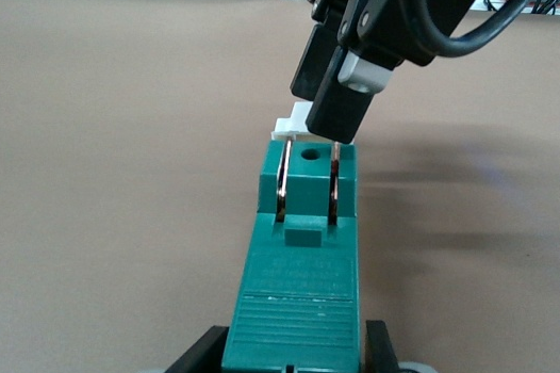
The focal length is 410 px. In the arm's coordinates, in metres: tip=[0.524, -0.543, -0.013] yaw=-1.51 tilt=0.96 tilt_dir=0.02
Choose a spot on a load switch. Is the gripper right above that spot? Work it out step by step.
Load switch: pixel (300, 268)
Where the gripper would land: (297, 343)
Gap right in the picture ≈ 0.002 m
Gap up in the picture ≈ 0.009 m
Picture right, in the arm's axes = (cos(yaw), sin(yaw)) = (cos(-1.51), sin(-1.51)) = (0.061, -0.998)
Picture up, in the arm's axes = (-sin(yaw), cos(yaw)) = (0.998, 0.061)
Move = gap right * picture right + gap up * picture up = 0.002 * (0.061, -0.998) + 0.009 * (0.998, 0.061) = (0.009, -0.001) m
Target = tip + move = (0.524, -0.543) + (0.009, -0.001) = (0.533, -0.544) m
Distance to move = sqrt(0.009^2 + (-0.001)^2) = 0.009 m
Lined up (within 0.02 m)? 0.009 < 0.02, so yes
